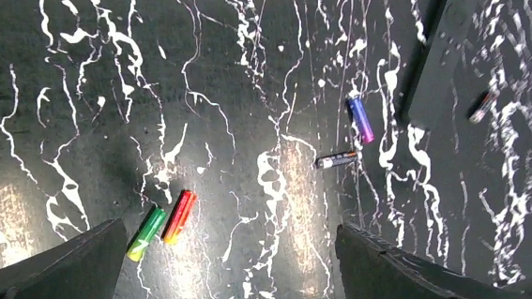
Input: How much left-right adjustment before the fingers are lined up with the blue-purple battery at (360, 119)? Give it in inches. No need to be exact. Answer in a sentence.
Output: The side offset from the fingertips to the blue-purple battery at (360, 119) works out to 5 in to the right.
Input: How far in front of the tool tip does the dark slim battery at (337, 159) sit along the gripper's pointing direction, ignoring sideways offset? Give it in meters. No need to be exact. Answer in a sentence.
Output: Measured along the approach axis, the fingertips are short of the dark slim battery at (337, 159) by 0.15 m.
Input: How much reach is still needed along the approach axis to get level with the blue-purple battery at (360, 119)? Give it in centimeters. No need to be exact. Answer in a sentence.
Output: The along-axis distance from the fingertips to the blue-purple battery at (360, 119) works out to 18 cm.
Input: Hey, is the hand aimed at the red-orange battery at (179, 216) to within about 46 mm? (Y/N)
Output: N
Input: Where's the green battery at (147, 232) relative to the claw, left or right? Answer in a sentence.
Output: Relative to my fingers, the green battery at (147, 232) is on my left.
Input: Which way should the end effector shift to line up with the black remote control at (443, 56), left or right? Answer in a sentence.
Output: Measured against the claw, the black remote control at (443, 56) lies right.
